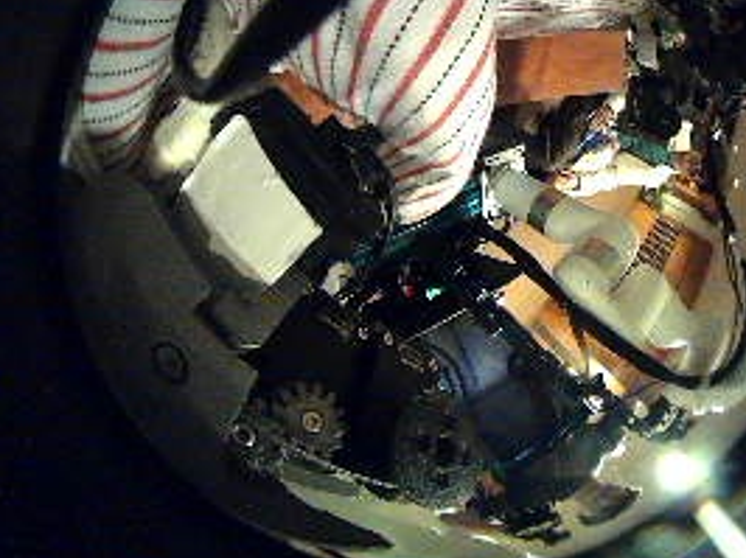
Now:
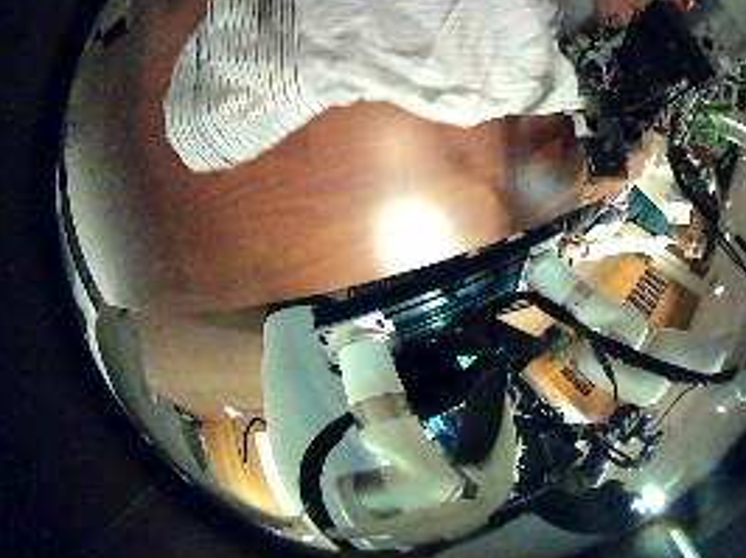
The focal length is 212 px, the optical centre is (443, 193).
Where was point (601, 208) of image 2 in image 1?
[587, 135]
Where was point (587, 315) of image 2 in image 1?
[558, 225]
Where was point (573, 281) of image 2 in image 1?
[538, 190]
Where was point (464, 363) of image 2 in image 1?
[430, 295]
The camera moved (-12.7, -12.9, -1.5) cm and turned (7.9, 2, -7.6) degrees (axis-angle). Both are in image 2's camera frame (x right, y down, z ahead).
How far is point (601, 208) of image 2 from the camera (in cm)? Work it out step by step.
In image 1: (587, 135)
Lens distortion: too large to triangulate
Depth by eye ≈ 84.9 cm
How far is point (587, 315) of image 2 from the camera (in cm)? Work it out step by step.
In image 1: (558, 225)
Lens distortion: too large to triangulate
Depth by eye ≈ 35.3 cm
